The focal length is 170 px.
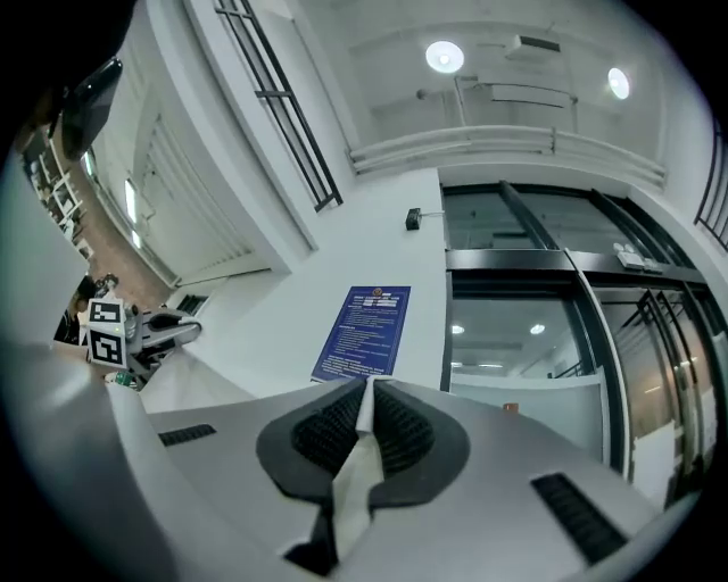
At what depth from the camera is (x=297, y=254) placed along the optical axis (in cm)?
127.4

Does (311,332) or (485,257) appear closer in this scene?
(311,332)

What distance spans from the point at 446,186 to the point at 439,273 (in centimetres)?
233.2

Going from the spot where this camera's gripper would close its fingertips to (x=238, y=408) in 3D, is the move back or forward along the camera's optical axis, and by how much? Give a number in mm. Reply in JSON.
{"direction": "back", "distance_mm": 47}

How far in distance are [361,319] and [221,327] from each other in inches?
48.40

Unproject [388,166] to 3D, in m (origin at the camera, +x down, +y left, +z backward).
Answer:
(-2.095, -0.328, -2.438)

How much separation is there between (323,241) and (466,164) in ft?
7.652

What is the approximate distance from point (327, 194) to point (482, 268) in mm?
1842

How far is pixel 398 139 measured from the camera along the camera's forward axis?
6.828 ft

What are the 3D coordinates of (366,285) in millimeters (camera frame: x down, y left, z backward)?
(-39, 8, -830)

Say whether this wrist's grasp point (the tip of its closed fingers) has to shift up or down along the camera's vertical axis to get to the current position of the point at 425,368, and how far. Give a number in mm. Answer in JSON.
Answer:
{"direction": "down", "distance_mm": 178}

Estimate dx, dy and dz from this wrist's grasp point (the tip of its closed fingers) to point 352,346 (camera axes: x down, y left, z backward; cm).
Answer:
(14.2, 5.4, -52.1)

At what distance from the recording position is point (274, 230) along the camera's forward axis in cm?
107.7

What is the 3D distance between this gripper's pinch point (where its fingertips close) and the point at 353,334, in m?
0.569

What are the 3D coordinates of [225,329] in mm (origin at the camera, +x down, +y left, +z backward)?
(265, 1077, -1070)

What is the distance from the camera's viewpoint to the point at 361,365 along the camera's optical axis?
565mm

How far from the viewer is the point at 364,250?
3.506 ft

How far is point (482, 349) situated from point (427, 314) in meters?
0.491

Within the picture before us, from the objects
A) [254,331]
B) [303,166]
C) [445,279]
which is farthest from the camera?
[303,166]

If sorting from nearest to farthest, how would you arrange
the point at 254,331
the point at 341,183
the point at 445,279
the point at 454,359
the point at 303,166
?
the point at 445,279
the point at 454,359
the point at 254,331
the point at 303,166
the point at 341,183

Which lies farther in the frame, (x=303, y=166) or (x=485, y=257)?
(x=303, y=166)

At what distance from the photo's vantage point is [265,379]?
0.654m

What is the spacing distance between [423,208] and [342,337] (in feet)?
3.747

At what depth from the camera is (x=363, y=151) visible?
2.356 metres

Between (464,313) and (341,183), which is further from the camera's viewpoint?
(341,183)

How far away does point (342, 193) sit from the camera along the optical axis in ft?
7.506

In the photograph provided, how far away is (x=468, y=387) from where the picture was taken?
2.313ft
